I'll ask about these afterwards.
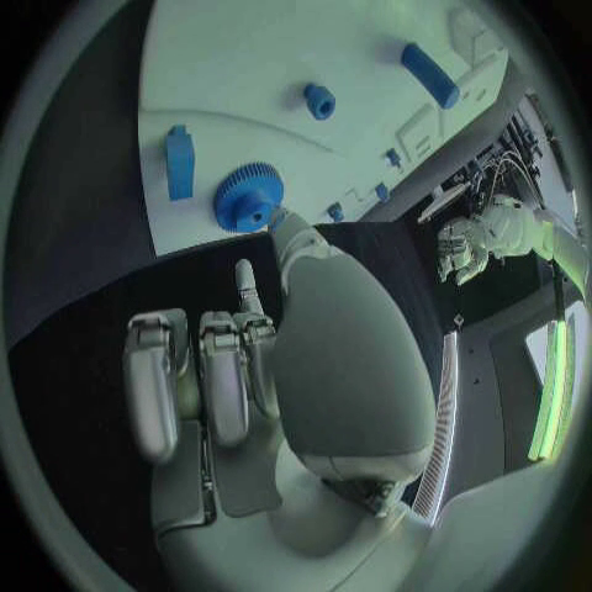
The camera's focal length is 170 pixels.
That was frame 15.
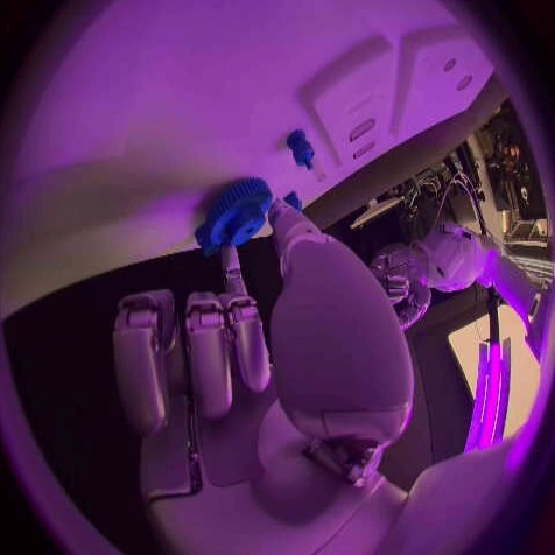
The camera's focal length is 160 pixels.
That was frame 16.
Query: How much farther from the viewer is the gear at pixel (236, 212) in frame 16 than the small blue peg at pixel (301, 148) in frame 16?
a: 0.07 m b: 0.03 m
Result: b
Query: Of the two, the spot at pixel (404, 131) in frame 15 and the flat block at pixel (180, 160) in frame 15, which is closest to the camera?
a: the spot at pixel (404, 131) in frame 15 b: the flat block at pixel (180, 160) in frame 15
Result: b
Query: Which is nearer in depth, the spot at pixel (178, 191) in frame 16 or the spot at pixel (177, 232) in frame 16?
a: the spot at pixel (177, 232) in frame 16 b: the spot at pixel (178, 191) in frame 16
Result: b
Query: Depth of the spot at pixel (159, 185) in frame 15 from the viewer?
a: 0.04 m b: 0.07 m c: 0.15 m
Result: b
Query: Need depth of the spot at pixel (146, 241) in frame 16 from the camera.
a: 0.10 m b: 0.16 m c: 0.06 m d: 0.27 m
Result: a
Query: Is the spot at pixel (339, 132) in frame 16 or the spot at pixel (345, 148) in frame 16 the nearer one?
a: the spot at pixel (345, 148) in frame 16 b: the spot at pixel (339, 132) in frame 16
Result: b
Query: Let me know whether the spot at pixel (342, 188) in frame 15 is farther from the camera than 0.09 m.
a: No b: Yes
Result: b
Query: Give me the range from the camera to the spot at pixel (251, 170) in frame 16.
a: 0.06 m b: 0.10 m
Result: b
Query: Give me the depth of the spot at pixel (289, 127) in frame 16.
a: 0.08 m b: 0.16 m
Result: a
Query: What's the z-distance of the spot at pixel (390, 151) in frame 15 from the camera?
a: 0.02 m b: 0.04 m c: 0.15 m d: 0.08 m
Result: c
